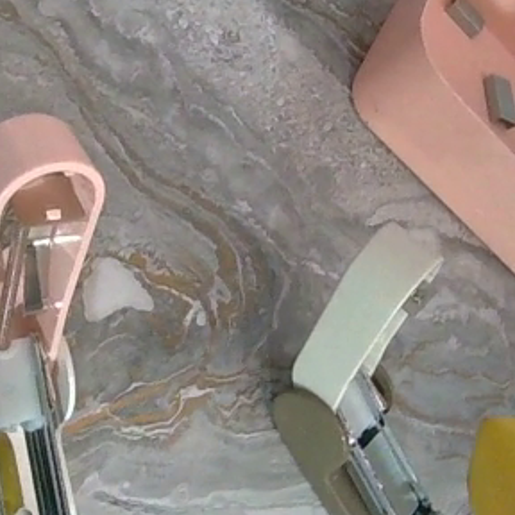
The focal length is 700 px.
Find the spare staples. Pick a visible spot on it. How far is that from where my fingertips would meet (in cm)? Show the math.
Where the fingertips would meet: pixel (193, 458), depth ≈ 9.3 cm
Spare staples: pixel (501, 97), depth ≈ 32.6 cm
Ahead = object depth - fingertip depth = 32.6 - 9.3 = 23.3 cm
Right of the fingertips ≈ 14.7 cm
Down from the fingertips ≈ -8.0 cm
Distance = sqrt(ahead^2 + right^2 + down^2) = sqrt(23.3^2 + 14.7^2 + (-8.0)^2) = 28.7 cm
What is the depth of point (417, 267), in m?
0.162
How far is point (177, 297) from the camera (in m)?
0.209
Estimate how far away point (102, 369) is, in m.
0.190
